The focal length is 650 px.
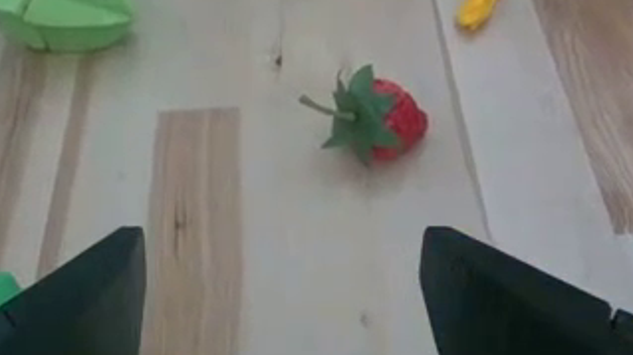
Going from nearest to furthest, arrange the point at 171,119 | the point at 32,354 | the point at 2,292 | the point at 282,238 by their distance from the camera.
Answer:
the point at 32,354 → the point at 2,292 → the point at 282,238 → the point at 171,119

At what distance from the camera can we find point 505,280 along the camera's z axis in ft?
0.288

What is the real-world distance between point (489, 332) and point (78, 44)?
0.265 metres

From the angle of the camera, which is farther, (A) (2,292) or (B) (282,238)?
(B) (282,238)

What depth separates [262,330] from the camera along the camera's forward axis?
0.235 m

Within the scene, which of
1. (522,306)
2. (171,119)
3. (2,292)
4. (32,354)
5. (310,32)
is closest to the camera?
(32,354)

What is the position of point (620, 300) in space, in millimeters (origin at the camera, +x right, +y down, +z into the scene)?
(103, 42, 240)

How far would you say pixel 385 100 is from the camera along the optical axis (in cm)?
25.2

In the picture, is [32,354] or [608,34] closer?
[32,354]

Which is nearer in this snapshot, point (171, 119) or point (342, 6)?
point (171, 119)

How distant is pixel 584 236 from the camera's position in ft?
0.828

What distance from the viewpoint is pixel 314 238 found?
9.96 inches

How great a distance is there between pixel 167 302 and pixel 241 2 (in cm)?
16.0

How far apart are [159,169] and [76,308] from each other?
0.205 meters

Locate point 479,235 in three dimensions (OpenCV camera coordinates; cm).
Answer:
(5.9, 2.1, 25.3)

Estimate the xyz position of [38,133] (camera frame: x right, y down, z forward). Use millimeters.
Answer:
(-128, -20, 282)

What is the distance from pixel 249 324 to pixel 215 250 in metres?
0.032

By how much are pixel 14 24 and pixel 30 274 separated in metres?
0.124

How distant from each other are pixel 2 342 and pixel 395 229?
20.2 cm

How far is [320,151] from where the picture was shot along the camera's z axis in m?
0.274

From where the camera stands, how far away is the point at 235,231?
0.838 feet

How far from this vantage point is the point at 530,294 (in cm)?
8.4

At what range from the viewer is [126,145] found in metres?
0.278
